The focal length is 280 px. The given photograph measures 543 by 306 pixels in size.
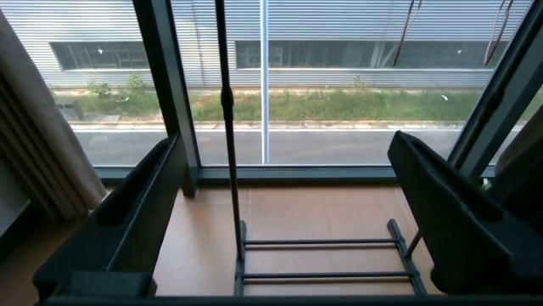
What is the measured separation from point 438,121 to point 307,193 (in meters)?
0.786

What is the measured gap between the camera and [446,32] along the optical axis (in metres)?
1.143

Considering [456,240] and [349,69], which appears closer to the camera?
[456,240]

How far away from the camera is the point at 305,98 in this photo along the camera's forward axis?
1333mm

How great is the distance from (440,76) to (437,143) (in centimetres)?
42.0

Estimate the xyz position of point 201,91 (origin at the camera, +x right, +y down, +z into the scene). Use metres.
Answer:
(-0.317, -0.292, 1.301)

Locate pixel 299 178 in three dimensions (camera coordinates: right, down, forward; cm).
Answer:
(17.5, 14.3, 156.7)

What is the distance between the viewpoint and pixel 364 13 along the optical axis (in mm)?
1091

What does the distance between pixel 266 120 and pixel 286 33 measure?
1.437ft

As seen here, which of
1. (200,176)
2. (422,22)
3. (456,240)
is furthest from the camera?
(200,176)

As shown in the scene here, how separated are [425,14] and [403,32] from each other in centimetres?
9.9

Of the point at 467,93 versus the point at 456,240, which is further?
the point at 467,93

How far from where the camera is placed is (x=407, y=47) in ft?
3.886

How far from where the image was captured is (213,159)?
1.575 metres

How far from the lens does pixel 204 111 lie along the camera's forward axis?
1377mm

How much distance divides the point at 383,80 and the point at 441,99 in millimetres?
337

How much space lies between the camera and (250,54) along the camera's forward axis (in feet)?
3.967

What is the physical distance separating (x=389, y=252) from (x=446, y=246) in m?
1.293

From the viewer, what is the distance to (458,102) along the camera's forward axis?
1.366 m

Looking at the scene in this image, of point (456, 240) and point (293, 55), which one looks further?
point (293, 55)

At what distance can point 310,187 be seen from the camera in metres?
1.603

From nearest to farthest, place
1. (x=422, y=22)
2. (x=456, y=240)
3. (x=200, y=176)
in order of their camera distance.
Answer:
(x=456, y=240) → (x=422, y=22) → (x=200, y=176)

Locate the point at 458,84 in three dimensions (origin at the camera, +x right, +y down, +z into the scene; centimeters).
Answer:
(90.1, -32.7, 130.1)
